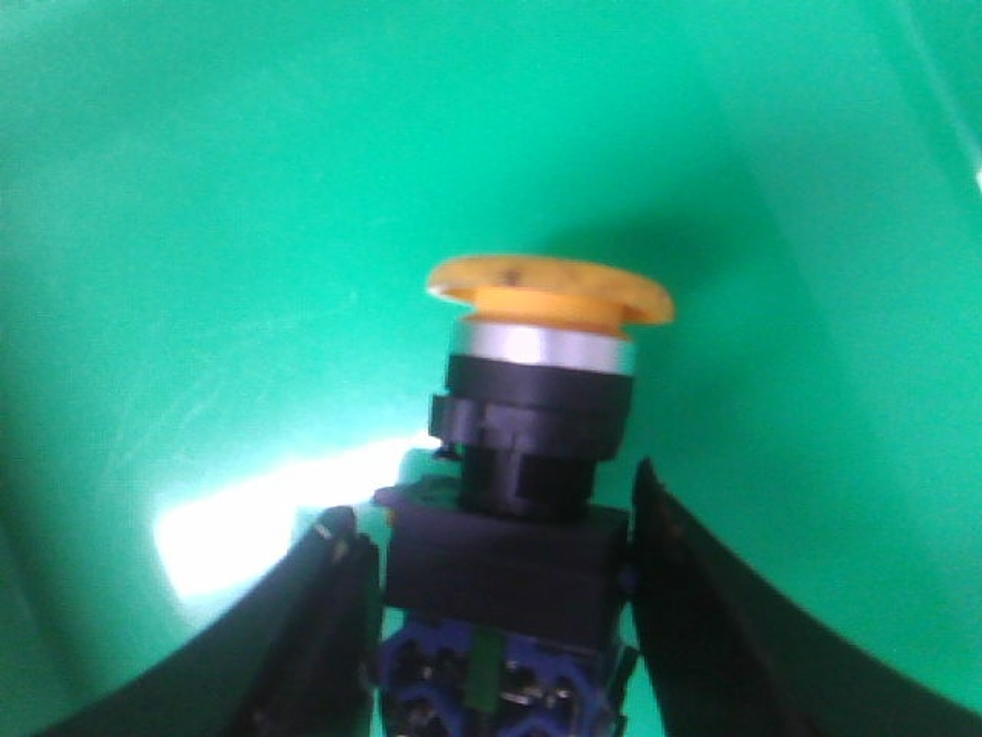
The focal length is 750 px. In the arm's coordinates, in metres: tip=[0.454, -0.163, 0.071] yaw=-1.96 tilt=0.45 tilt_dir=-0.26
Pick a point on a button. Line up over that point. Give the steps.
Button: pixel (556, 294)
Where the gripper would land: (505, 558)
Offset right in the image ≈ 0.009 m
Offset up in the image ≈ 0.039 m
Image right, in the arm's axes = (cos(yaw), sin(yaw)) = (cos(-1.96), sin(-1.96)) = (-0.379, -0.925)
Image up, in the arm's axes = (-sin(yaw), cos(yaw)) = (0.925, -0.379)
Move = offset right * image right + offset up * image up = 0.009 * (-0.379, -0.925) + 0.039 * (0.925, -0.379) = (0.033, -0.023) m
Goal = tip + move = (0.454, -0.163) + (0.033, -0.023) = (0.487, -0.186) m
Distance to move = sqrt(0.033^2 + (-0.023)^2) = 0.040 m
Already lined up (within 0.02 m)? 0.040 >= 0.02, so no
